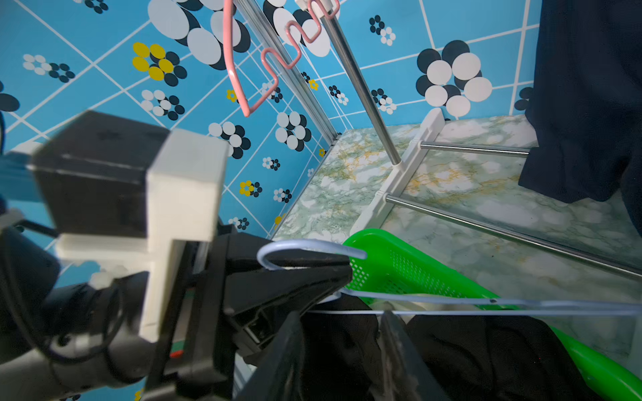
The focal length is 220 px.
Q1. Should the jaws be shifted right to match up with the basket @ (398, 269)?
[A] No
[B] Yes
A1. B

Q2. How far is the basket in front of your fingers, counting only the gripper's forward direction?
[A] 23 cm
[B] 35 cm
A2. A

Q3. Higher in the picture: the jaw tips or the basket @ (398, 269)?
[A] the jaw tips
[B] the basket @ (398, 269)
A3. B

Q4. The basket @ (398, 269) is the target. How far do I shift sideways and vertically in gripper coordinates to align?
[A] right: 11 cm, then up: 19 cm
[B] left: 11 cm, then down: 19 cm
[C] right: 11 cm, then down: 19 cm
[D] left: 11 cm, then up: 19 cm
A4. C

